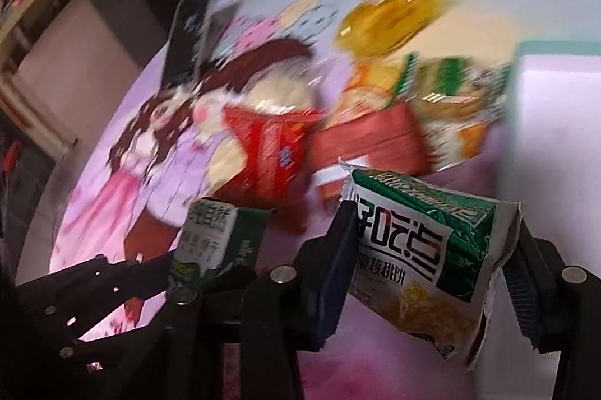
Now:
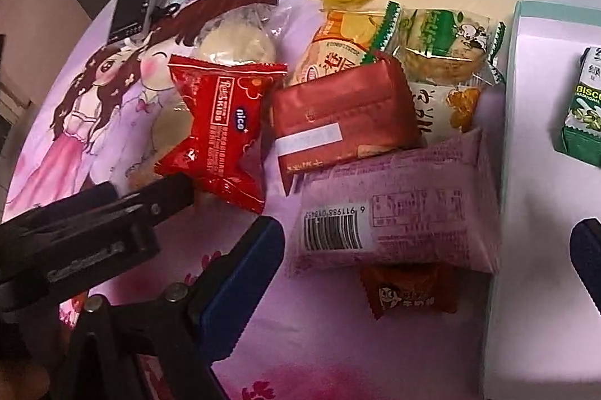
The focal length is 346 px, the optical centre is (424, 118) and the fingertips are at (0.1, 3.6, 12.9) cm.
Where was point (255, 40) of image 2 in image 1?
[297, 89]
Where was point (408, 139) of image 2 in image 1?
[420, 169]
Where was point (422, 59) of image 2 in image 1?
[431, 103]
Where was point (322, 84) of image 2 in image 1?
[352, 126]
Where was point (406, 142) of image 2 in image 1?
[418, 172]
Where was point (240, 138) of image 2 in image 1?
[285, 171]
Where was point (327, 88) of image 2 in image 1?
[356, 129]
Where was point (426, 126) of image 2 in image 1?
[436, 159]
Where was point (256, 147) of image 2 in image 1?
[299, 179]
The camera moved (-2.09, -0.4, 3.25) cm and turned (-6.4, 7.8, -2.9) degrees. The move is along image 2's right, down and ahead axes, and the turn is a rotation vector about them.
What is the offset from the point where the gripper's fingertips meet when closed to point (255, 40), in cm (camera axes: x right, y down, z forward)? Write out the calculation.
In image 1: (297, 89)
Lens distortion: too large to triangulate
Depth ≈ 20.4 cm
Right of the camera ≈ -11.1 cm
Down from the camera ≈ -5.2 cm
Offset = (right, down, depth) - fingertips = (-11.1, -5.2, 20.4) - (0.1, 3.6, 12.9) = (-11.2, -8.8, 7.5) cm
Between the fingers? no
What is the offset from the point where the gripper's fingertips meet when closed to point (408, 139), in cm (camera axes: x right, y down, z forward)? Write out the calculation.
In image 1: (420, 169)
Lens distortion: small
Without the rotation = (420, 169) rotated by (6.4, -7.8, 2.9) degrees = (371, 129)
Disparity in x = 371 - 408 = -37 px
Pixels from centre = 371 - 424 = -53 px
Depth = (focal length × move right - pixels from centre × move ahead) / disparity = (346 × (-2.09) - (-53) × 3.25) / (-37) = (-723.14 - (-172.25)) / (-37) = -550.89 / (-37) = 14.9 cm
Right of the camera = (x - centre x) × depth / focal length = (408 - 424) × 14.9 / 346 = -0.7 cm
Down from the camera = (y - centre y) × depth / focal length = (139 - 118) × 14.9 / 346 = 0.9 cm
Offset = (right, down, depth) - fingertips = (-0.7, 0.9, 14.9) - (0.1, 3.6, 12.9) = (-0.8, -2.7, 2.0) cm
Between the fingers? no
